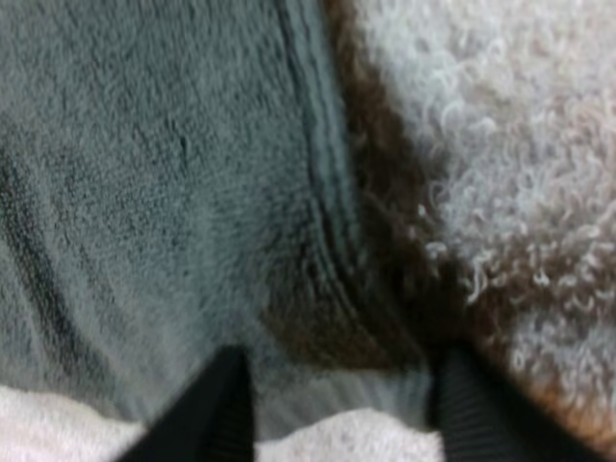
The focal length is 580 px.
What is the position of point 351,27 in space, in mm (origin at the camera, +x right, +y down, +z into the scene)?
(7, -41, 112)

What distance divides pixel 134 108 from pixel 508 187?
85 millimetres

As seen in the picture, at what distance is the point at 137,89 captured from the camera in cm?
13.3

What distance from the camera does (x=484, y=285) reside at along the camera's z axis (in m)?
0.123

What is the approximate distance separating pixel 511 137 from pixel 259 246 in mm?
59

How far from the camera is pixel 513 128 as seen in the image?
0.106 metres

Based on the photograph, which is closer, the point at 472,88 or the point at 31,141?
the point at 472,88

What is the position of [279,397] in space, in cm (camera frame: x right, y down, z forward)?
(-1.0, 4.3, 16.2)

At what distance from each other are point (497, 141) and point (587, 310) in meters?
0.038

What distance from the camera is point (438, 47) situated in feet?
0.347

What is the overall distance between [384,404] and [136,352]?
0.275 feet

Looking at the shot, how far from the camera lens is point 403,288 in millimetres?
124

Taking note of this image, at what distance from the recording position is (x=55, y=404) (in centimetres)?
27.2

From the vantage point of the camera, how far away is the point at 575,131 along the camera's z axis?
10.1cm

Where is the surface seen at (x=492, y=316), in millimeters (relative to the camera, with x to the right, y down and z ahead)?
(38, 16, 126)

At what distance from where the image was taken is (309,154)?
117 millimetres

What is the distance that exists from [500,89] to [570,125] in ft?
0.044

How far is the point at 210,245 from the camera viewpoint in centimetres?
14.2

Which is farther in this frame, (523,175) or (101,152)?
(101,152)

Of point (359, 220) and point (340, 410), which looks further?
point (340, 410)
